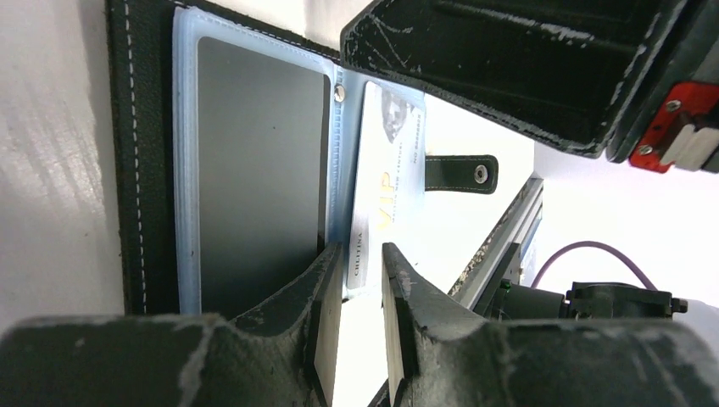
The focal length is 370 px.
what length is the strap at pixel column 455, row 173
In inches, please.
1.5 inches.
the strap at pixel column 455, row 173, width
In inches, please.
0.7 inches.
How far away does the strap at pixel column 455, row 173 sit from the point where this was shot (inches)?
7.6 inches.
